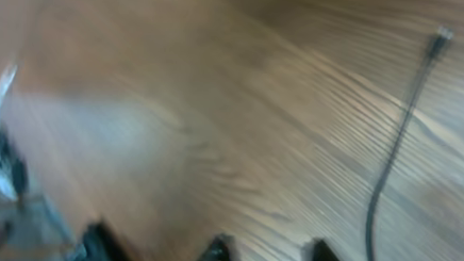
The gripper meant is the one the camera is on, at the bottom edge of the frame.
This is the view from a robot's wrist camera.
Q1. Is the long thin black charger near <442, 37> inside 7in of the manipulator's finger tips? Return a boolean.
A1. False

